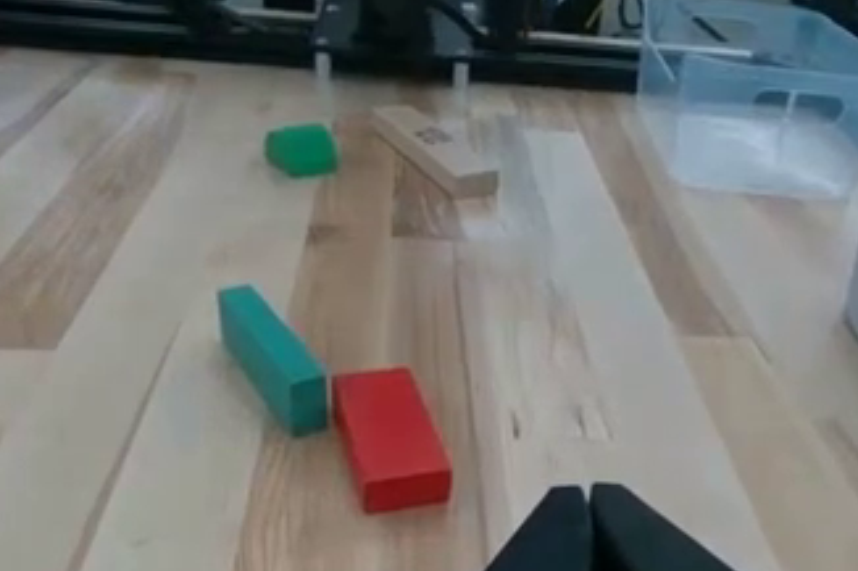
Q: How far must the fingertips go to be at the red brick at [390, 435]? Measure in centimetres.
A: 19.3
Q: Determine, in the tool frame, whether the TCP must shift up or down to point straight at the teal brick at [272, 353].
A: down
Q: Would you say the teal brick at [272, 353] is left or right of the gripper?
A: left
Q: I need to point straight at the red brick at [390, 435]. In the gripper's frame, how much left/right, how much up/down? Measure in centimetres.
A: left: 5.1, down: 6.8
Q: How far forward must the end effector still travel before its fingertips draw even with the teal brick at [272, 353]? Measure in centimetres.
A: 20.0
